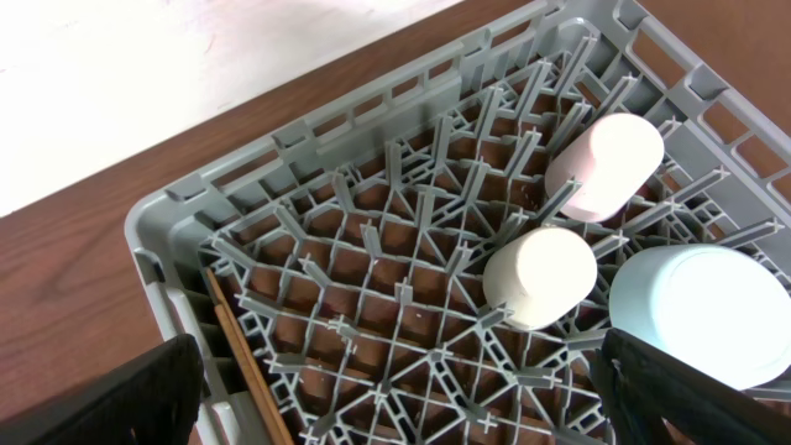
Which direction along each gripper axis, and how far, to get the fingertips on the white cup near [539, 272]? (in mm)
right by 102, down by 77, forward by 167
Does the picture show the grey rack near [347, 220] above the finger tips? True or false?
true
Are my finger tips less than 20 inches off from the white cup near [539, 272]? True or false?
true
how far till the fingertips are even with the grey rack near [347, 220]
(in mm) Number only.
291
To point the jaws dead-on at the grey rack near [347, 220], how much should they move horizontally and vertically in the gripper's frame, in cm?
left by 4.6, down by 9.4
